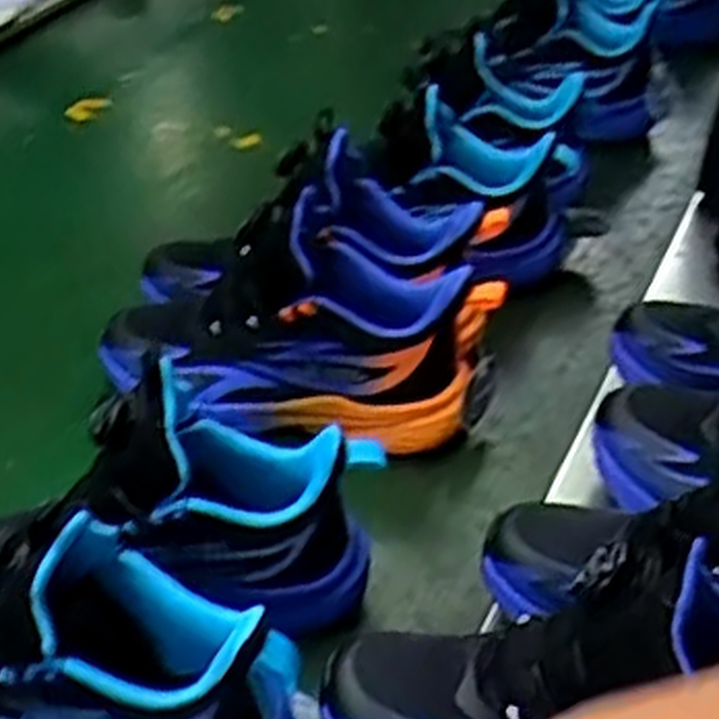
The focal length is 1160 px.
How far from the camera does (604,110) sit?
3.586 feet

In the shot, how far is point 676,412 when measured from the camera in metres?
0.686

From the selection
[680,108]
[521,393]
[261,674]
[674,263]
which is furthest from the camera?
[680,108]

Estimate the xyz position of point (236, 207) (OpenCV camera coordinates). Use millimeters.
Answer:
(-137, -167, 1303)

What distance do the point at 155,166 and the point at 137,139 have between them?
0.035 meters

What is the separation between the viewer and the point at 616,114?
112.7 cm

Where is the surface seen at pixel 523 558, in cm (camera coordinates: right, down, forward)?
(8.2, 10.0, 58.4)

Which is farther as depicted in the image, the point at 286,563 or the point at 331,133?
the point at 331,133

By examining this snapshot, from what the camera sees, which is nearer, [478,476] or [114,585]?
[114,585]

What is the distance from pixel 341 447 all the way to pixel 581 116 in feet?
2.037

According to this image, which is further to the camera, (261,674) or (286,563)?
(286,563)

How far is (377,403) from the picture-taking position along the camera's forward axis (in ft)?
2.437

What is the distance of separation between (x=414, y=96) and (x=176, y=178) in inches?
20.23

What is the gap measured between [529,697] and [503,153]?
533 millimetres

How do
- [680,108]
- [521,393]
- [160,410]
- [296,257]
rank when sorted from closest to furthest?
1. [160,410]
2. [296,257]
3. [521,393]
4. [680,108]

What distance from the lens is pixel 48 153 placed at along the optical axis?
1428mm

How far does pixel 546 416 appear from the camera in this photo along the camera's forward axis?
0.774 meters

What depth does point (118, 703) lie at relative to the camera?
18.88 inches

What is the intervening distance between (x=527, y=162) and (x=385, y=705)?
1.669 ft

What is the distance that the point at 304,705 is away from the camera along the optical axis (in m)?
0.549

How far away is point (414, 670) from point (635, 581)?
11.5 centimetres

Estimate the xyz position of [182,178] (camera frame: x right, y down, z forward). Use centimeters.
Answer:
(-19.8, -20.1, 131.4)

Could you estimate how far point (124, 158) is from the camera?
1.336 meters
